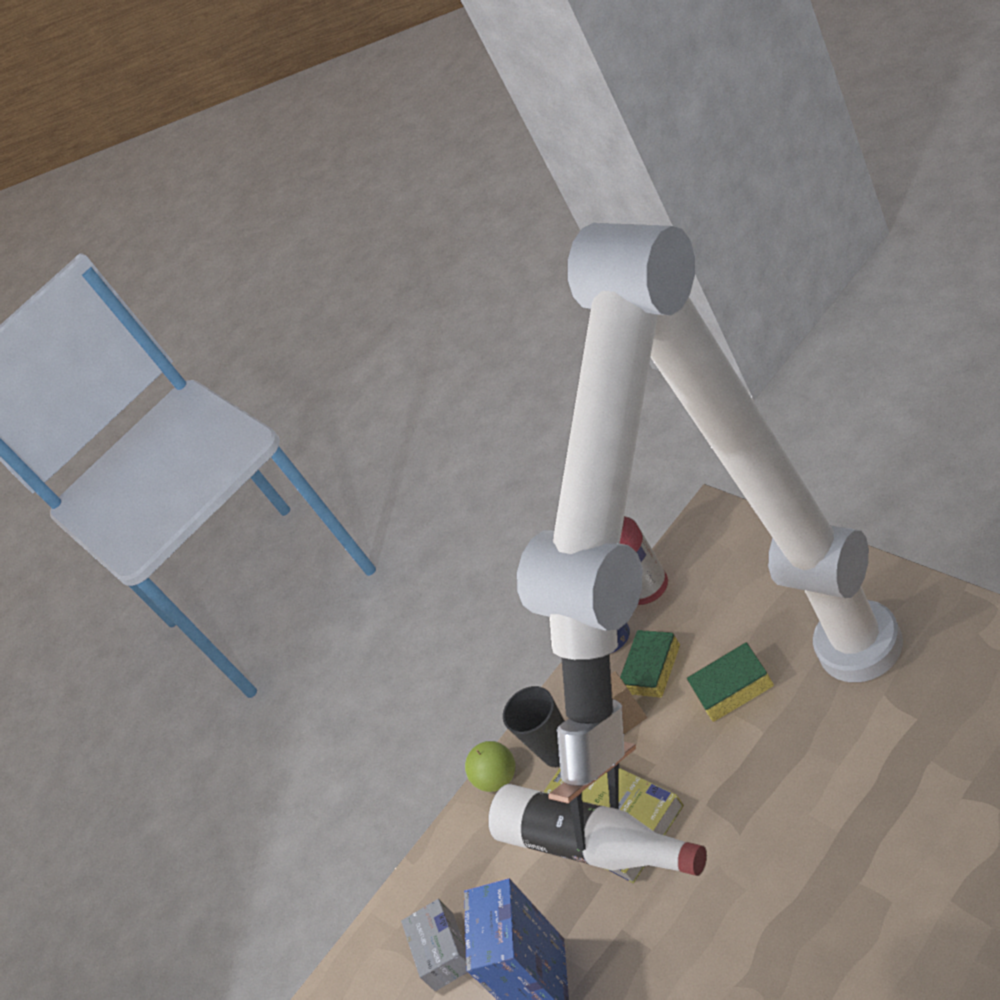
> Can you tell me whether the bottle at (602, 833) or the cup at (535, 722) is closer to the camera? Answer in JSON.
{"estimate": "bottle"}
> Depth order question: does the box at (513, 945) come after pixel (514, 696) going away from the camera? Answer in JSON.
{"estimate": false}
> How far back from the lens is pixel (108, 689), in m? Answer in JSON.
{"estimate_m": 3.62}
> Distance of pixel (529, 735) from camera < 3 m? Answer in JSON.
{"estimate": true}
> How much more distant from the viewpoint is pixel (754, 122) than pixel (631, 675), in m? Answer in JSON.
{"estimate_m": 0.97}
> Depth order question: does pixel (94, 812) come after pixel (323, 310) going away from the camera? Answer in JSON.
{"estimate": false}
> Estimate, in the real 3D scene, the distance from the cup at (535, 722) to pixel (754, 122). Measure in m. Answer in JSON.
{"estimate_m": 1.50}
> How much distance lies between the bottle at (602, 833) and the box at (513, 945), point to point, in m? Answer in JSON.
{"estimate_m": 0.28}
